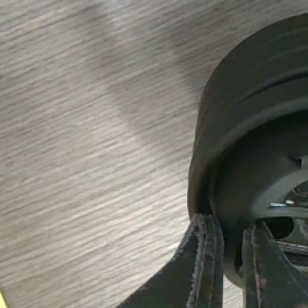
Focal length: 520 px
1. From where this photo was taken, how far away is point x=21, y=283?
9.4in
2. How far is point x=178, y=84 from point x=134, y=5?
1.3in
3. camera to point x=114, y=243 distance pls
9.3in
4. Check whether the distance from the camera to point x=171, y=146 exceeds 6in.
yes
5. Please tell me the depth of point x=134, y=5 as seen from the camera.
7.4in
